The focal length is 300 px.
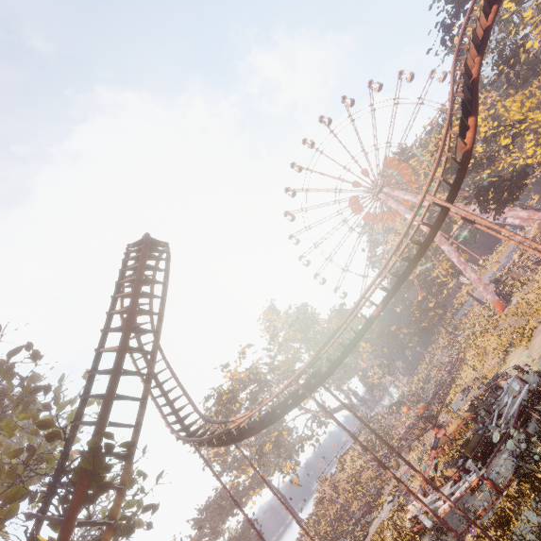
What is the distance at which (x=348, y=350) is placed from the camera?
47.7 ft

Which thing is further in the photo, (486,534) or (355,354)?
(355,354)

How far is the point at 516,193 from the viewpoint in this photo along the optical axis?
35.0 meters

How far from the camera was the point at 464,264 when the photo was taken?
4718 cm

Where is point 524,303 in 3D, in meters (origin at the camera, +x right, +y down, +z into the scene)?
(29.22, 3.87, 34.47)

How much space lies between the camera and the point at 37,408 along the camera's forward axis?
13.0 metres

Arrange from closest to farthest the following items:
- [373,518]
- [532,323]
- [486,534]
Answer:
[486,534] < [532,323] < [373,518]

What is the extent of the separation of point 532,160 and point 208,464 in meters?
43.1

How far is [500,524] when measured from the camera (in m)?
12.1

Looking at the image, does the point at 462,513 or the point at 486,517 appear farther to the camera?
the point at 486,517

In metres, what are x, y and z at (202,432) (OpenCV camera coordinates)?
(-4.47, 10.77, 19.73)

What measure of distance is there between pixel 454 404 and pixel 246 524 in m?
52.2

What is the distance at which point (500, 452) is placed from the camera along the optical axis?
16.0 metres

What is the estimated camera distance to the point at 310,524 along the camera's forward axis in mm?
45849

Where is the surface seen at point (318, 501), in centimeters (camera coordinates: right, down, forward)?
(770, 3686, 4706)

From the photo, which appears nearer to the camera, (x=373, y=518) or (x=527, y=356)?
(x=527, y=356)

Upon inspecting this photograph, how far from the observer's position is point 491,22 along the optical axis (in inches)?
635

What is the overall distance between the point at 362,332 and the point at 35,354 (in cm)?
1492

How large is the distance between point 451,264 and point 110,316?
6742 centimetres

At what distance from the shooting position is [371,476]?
133 feet

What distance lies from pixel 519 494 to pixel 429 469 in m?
8.14

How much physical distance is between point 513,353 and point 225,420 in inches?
998

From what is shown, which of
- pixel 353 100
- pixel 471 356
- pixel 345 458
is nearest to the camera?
pixel 471 356
